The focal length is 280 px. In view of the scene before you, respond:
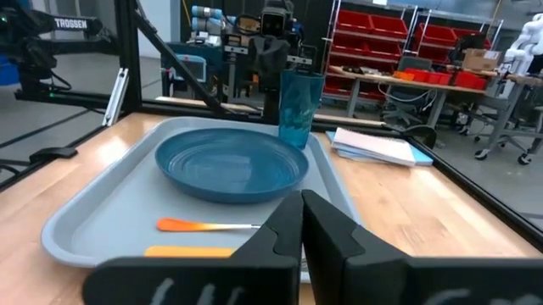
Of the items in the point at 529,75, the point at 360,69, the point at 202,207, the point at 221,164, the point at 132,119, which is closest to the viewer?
the point at 202,207

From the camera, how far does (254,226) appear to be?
341mm

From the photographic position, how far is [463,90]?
2.888 meters

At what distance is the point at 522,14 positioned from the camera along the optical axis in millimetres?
4037

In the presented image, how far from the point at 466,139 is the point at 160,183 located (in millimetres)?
4176

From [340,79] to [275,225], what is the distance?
11.976 ft

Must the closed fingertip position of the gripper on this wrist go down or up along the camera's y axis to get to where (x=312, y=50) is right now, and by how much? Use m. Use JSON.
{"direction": "up", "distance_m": 0.216}

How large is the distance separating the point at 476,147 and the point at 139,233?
13.242 ft

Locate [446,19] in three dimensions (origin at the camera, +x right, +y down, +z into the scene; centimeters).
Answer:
(229.1, -178.7, 361.4)

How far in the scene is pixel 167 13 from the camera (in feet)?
12.208

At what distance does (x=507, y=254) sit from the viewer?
1.184 feet

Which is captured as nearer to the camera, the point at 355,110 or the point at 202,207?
the point at 202,207

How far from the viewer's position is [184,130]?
0.613 metres

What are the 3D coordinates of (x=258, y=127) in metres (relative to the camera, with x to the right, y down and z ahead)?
(-0.033, -0.063, 0.646)

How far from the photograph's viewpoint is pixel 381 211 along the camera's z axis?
1.372 ft

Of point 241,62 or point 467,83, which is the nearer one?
point 241,62

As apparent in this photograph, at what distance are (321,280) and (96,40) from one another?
88.1 centimetres

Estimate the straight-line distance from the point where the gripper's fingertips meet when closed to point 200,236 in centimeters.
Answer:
24.2

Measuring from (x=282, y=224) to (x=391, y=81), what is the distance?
10.605 feet

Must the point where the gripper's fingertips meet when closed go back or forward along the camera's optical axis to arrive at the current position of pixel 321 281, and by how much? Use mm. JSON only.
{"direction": "back", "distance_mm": 32}

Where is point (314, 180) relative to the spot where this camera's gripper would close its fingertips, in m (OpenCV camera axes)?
(0.061, 0.026, 0.366)

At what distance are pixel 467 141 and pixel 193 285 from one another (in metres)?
4.294

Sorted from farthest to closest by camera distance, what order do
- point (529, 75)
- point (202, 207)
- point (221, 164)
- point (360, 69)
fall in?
point (360, 69)
point (529, 75)
point (221, 164)
point (202, 207)

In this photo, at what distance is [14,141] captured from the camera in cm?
215.0

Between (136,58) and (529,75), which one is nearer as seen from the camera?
(136,58)

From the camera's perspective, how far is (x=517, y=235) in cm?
40.2

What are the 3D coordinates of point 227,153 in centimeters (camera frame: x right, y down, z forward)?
(-8.1, -0.2, 50.4)
